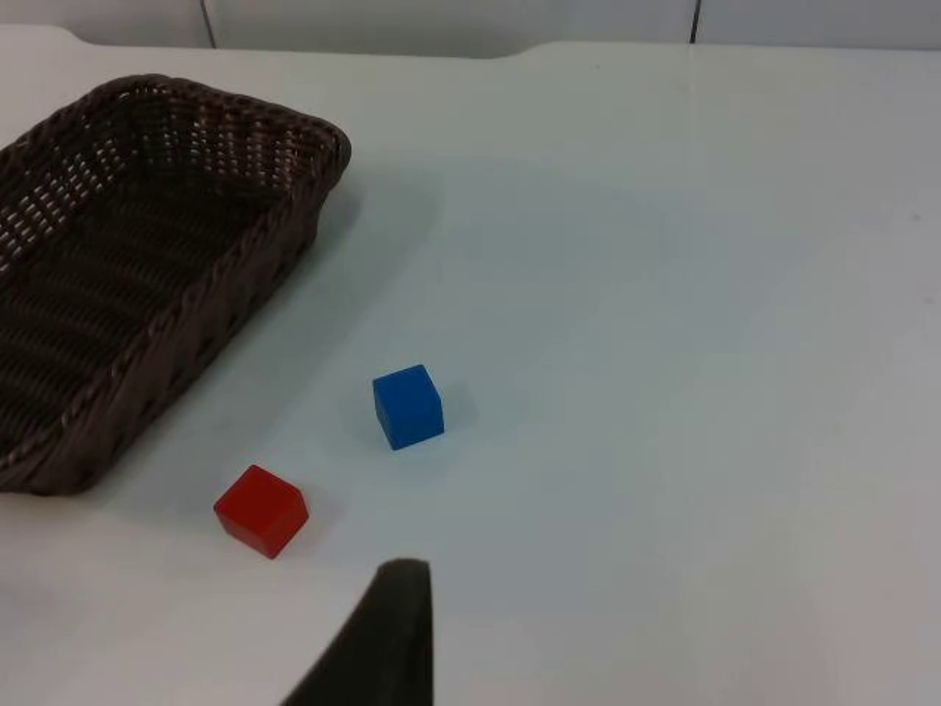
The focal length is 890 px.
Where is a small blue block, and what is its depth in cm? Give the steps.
Pixel: (406, 408)
Edges: (397, 371), (420, 442)
Span in pixels = sqrt((420 - 397)^2 + (442 - 371)^2) = 75 px
Real span ≈ 4.0 cm
Depth = focal length * real span / span in pixels = 890 * 4.0 / 75 = 47.5 cm
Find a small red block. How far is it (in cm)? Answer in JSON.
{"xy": [262, 511], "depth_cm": 42.2}
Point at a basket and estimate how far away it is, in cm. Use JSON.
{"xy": [140, 249], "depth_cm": 56.0}
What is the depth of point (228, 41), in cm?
75.7
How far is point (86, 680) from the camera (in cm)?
40.1
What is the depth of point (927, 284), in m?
0.541
